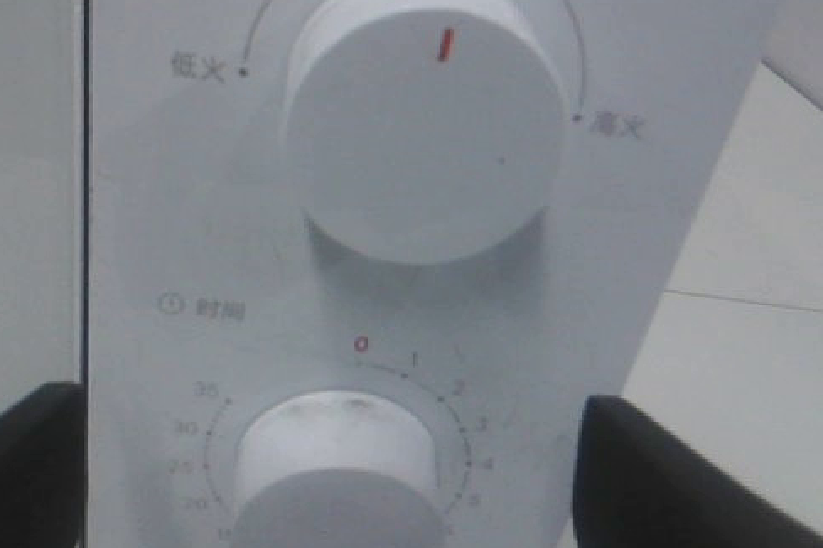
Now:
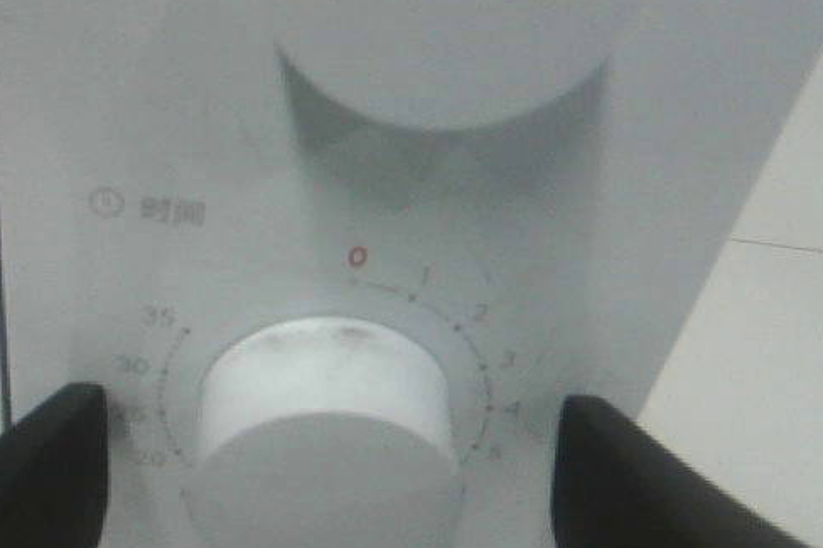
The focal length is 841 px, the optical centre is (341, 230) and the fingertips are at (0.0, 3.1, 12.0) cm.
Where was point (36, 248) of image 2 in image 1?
[115, 338]
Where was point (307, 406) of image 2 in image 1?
[322, 462]
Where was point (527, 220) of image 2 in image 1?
[492, 316]
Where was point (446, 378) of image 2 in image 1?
[432, 439]
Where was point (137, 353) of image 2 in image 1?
[189, 418]
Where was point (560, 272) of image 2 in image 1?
[520, 356]
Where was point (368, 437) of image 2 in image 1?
[370, 488]
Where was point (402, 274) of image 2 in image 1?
[396, 357]
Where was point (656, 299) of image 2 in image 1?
[597, 376]
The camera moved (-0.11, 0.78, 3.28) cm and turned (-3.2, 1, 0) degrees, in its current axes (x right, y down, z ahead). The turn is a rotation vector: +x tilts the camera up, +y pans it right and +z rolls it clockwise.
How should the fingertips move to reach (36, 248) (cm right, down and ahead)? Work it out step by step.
Match in image 1: (115, 338)
Lens distortion: small
Without the rotation = (115, 338) rotated by (3.2, -1, 0) degrees = (100, 291)
Shift in x = 100 - 36 = 64 px
Pixels from centre = 100 - 341 = -241 px
Depth = (focal length * move right - pixels from centre * move ahead) / shift = (841 * (-0.11) - (-241) * 3.28) / 64 = (-92.51 - (-790.48)) / 64 = 697.97 / 64 = 10.9 cm
Right of the camera = (x - centre x) * depth / focal length = (36 - 341) * 10.9 / 841 = -4.0 cm
Down from the camera = (y - centre y) * depth / focal length = (248 - 230) * 10.9 / 841 = 0.2 cm
Offset = (right, down, depth) - fingertips = (-4.0, 0.2, 10.9) - (0.0, 3.1, 12.0) = (-4.0, -2.9, -1.1) cm
Between the fingers? no
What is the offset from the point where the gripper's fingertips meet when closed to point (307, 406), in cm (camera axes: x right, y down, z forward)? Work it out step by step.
Match in image 1: (322, 462)
Lens distortion: small
Without the rotation = (322, 462) rotated by (3.2, -1, 0) degrees = (308, 412)
Shift in y = 412 - 406 = 6 px, too small to triangulate
Depth ≈ 10.2 cm
Right of the camera = (x - centre x) * depth / focal length = (307 - 341) * 10.2 / 841 = -0.4 cm
Down from the camera = (y - centre y) * depth / focal length = (406 - 230) * 10.2 / 841 = 2.1 cm
Offset = (right, down, depth) - fingertips = (-0.4, 2.1, 10.2) - (0.0, 3.1, 12.0) = (-0.4, -1.0, -1.8) cm
Between the fingers? maybe
